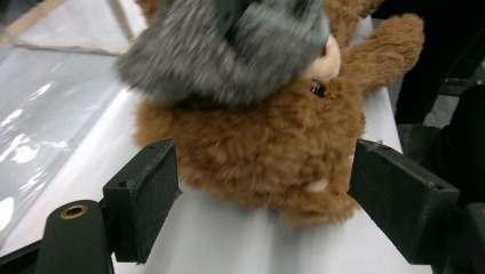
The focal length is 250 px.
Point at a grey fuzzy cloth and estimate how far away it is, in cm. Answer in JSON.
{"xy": [182, 62], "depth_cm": 9.9}
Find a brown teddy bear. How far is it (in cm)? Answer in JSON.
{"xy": [264, 153], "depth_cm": 12.6}
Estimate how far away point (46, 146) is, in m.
0.24
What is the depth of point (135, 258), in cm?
7.0
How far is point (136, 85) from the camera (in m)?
0.11
